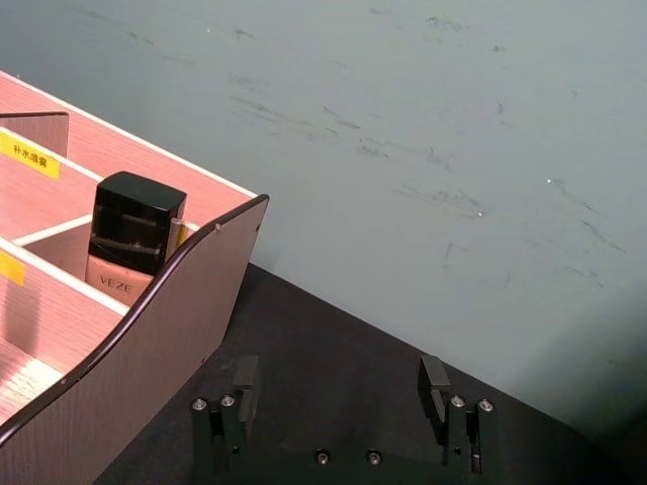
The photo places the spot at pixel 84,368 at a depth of 16 cm.
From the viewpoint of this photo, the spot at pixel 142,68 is 43 cm away.
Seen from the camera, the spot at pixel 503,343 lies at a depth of 41 cm.
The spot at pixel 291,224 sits 44 cm from the camera.
